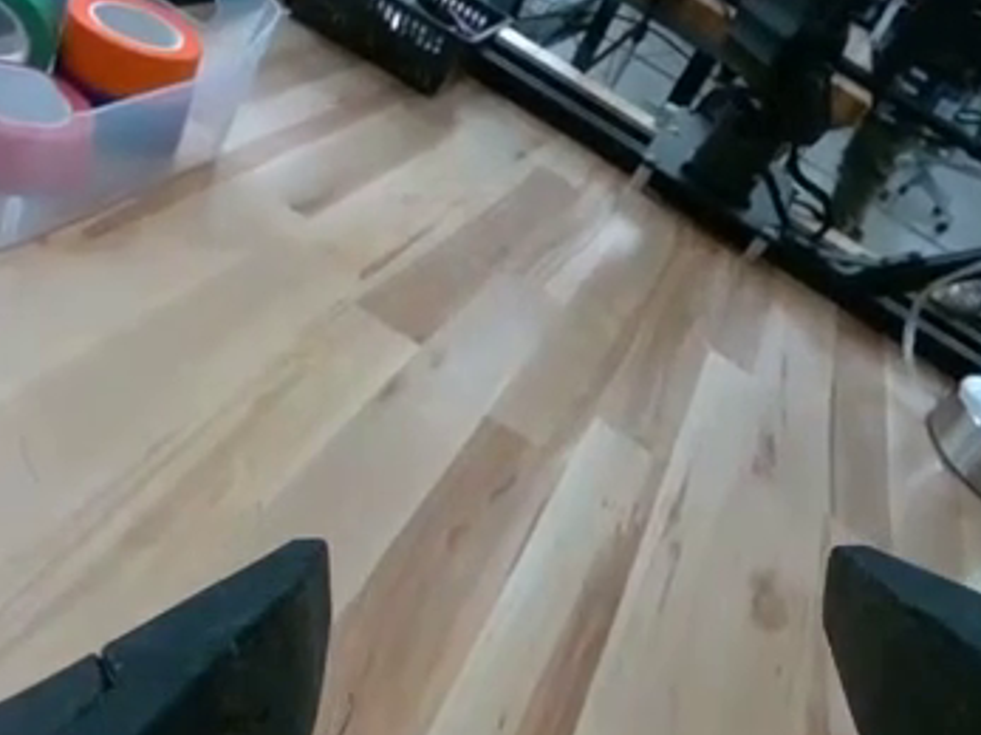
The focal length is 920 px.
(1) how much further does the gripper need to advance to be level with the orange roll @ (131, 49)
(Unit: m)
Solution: 0.351 m
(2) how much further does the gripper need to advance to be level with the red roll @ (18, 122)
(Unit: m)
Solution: 0.250 m
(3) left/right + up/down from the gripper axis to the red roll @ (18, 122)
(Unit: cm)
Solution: left by 18.4 cm; up by 5.1 cm
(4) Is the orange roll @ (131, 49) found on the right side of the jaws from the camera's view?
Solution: nope
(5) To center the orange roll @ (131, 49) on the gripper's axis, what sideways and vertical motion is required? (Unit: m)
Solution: left by 0.178 m; up by 0.082 m
